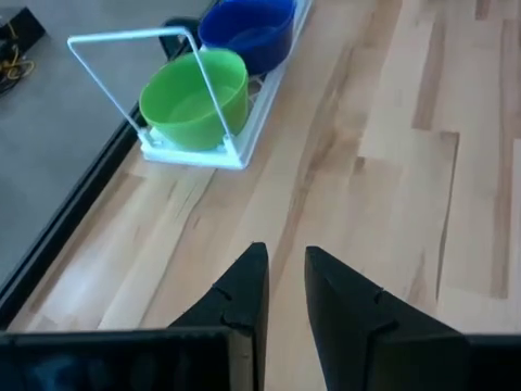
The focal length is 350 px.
* **Aim at the bright green mini bowl @ x=178, y=109 image vertical direction:** up
* **lateral correction for the bright green mini bowl @ x=178, y=109:** left
* **claw tip to the blue bowl @ x=245, y=26 distance (centimetres):** 44.9
